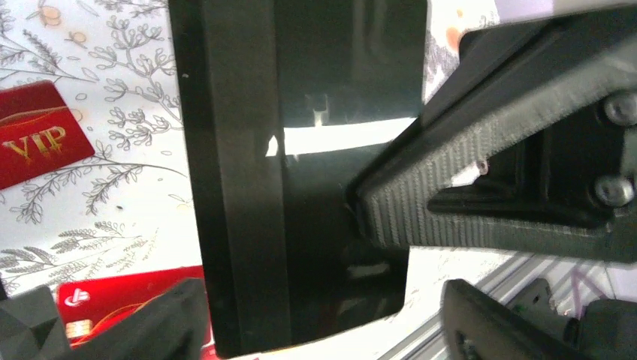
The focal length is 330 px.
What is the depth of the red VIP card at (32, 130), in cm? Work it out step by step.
Physical size ~ 5.4 cm
Edges: (16, 87), (48, 171)
Apparent size = sqrt((48 - 16)**2 + (171 - 87)**2) = 90 px
Depth = focal length * physical size / apparent size = 330 * 5.4 / 90 = 19.8 cm
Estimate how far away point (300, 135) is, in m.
0.071
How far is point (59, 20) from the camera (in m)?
0.211
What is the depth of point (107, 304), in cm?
19.7
